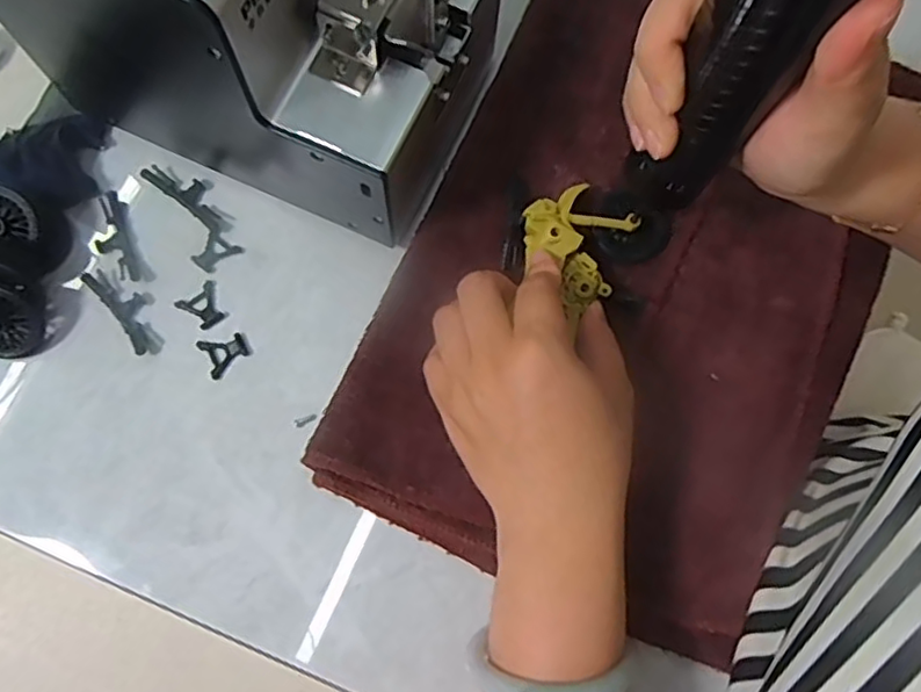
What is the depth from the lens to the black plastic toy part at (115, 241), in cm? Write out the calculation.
Opposite edges: (110, 190), (130, 280)
Real size across the view: about 4.6 cm
Size in pixels = sqrt((130 - 110)^2 + (280 - 190)^2) = 92 px
Focal length: about 700 px
Distance = focal length * real size / size in pixels = 700 * 4.6 / 92 = 35.0 cm
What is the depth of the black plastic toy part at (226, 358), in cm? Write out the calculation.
Opposite edges: (209, 372), (252, 352)
Real size across the view: about 2.3 cm
Size in pixels = sqrt((252 - 209)^2 + (372 - 352)^2) = 47 px
Distance = focal length * real size / size in pixels = 700 * 2.3 / 47 = 34.3 cm
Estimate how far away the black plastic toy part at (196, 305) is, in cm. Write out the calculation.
Opposite edges: (176, 308), (215, 281)
Real size across the view: about 2.3 cm
Size in pixels = sqrt((215 - 176)^2 + (308 - 281)^2) = 47 px
Distance = focal length * real size / size in pixels = 700 * 2.3 / 47 = 34.3 cm
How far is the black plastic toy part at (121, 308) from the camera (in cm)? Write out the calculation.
Opposite edges: (88, 272), (147, 353)
Real size across the view: about 4.9 cm
Size in pixels = sqrt((147 - 88)^2 + (353 - 272)^2) = 100 px
Distance = focal length * real size / size in pixels = 700 * 4.9 / 100 = 34.3 cm
